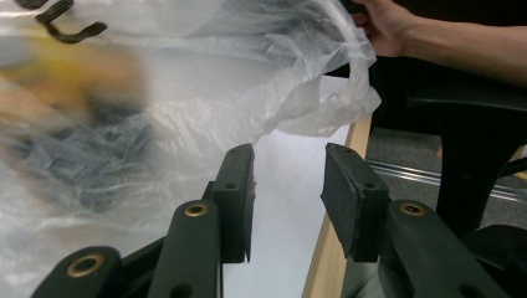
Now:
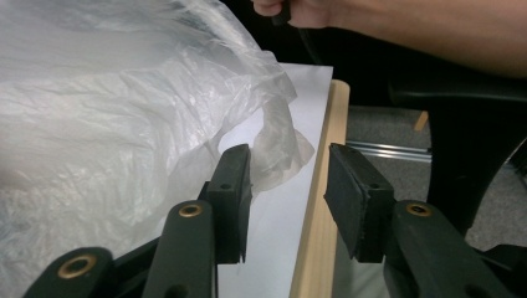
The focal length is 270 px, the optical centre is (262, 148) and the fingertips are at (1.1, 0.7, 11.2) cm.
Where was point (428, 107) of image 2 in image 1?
[439, 112]
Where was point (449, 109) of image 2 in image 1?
[459, 115]
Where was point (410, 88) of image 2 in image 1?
[425, 96]
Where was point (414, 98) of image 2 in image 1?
[427, 103]
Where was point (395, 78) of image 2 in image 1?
[412, 88]
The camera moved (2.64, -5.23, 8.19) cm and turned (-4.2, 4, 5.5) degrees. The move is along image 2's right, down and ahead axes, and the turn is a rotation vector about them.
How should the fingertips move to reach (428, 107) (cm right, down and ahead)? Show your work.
In image 1: (439, 112)
Lens distortion: small
With the camera's turn undone = (439, 112) rotated by (4.2, -4, -5.5) degrees = (411, 78)
Parallax in y = 78 − 107 = -29 px
Pixels from centre = 78 − 148 = -70 px
Depth = (focal length × move down − pixels from centre × move ahead) ÷ parallax = (270 × (-5.23) − (-70) × 8.19) ÷ (-29) = (-1412.1 − (-573.3)) ÷ (-29) = -838.8 ÷ (-29) = 28.9 cm
Right of the camera ≈ 17.9 cm
Down from the camera ≈ -4.5 cm
Offset = (right, down, depth) − fingertips = (17.9, -4.5, 28.9) − (1.1, 0.7, 11.2) = (16.8, -5.2, 17.7) cm
Between the fingers? no
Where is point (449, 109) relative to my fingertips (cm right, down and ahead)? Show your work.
In image 1: (459, 115)
Lens distortion: small
With the camera's turn undone = (459, 115) rotated by (4.2, -4, -5.5) degrees = (429, 79)
Parallax in y = 79 − 109 = -30 px
Pixels from centre = 79 − 148 = -69 px
Depth = (focal length × move down − pixels from centre × move ahead) ÷ parallax = (270 × (-5.23) − (-69) × 8.19) ÷ (-30) = (-1412.1 − (-565.11)) ÷ (-30) = -846.99 ÷ (-30) = 28.2 cm
Right of the camera ≈ 19.8 cm
Down from the camera ≈ -4.1 cm
Offset = (right, down, depth) − fingertips = (19.8, -4.1, 28.2) − (1.1, 0.7, 11.2) = (18.7, -4.8, 17.0) cm
Between the fingers? no
